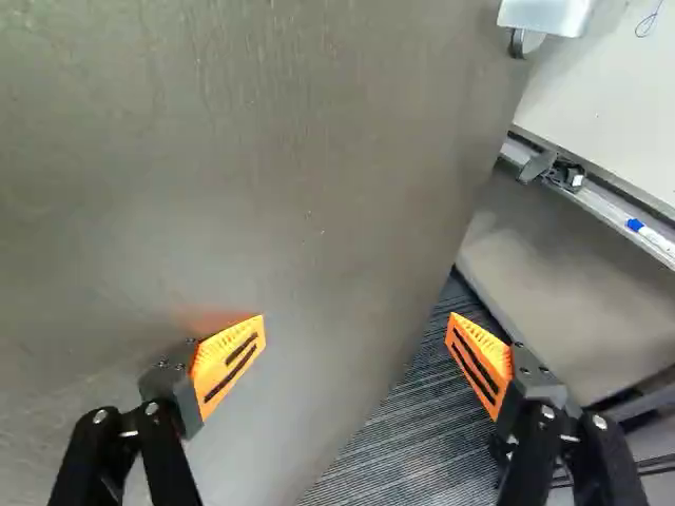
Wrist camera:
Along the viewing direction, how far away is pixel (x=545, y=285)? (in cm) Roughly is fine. It's 90 cm away.
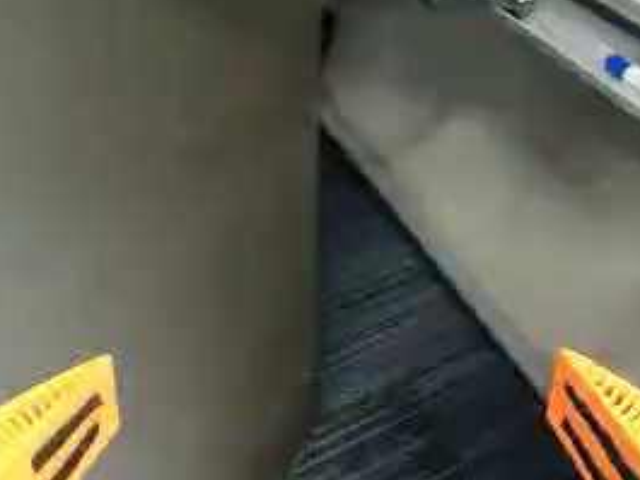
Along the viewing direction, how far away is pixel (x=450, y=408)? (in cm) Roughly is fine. It's 106 cm away.
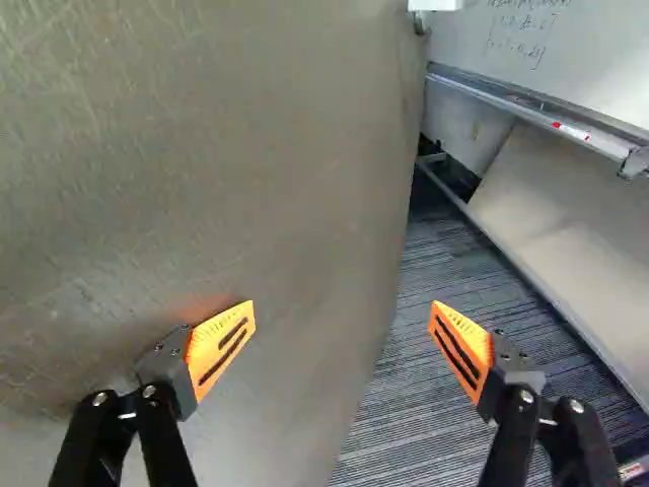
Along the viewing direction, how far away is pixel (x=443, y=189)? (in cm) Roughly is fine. It's 151 cm away.
